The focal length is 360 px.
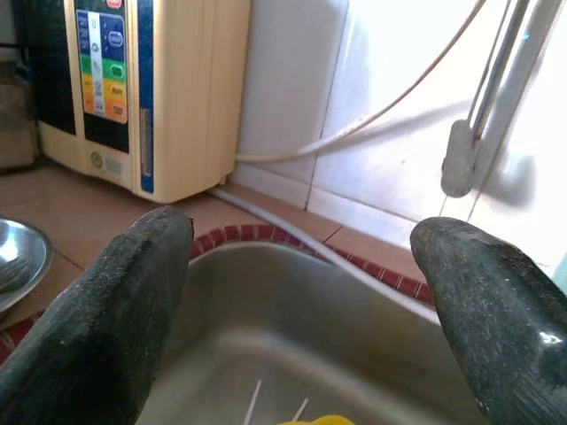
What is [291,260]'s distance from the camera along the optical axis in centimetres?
39.7

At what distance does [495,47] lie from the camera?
31.7 cm

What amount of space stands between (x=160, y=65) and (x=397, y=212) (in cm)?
30.1

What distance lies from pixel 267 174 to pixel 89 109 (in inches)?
8.98

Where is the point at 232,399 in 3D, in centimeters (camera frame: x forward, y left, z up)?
(37.9, 5.2, -20.9)

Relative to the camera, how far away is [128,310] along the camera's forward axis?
0.06 meters

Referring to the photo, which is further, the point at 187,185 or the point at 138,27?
the point at 187,185

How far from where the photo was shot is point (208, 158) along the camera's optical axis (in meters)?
0.43

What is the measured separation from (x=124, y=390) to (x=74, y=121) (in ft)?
1.38

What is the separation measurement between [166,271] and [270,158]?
416mm

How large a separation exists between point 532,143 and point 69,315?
0.40 m

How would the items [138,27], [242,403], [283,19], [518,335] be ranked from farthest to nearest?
1. [283,19]
2. [242,403]
3. [138,27]
4. [518,335]

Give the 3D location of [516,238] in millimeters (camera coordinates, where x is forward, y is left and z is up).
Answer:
(367, -246, -34)

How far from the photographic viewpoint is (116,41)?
0.34 meters

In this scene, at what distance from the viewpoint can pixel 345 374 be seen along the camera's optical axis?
0.40 meters

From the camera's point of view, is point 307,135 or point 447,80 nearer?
point 447,80

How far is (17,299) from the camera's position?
21.0 centimetres

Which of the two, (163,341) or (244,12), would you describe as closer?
(163,341)

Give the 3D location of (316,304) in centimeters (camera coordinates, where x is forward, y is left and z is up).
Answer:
(39.3, -3.9, -10.9)

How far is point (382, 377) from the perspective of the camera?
37.7 centimetres

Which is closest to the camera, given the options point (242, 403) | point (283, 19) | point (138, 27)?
point (138, 27)

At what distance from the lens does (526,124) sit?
33.9cm

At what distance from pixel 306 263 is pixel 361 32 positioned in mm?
263
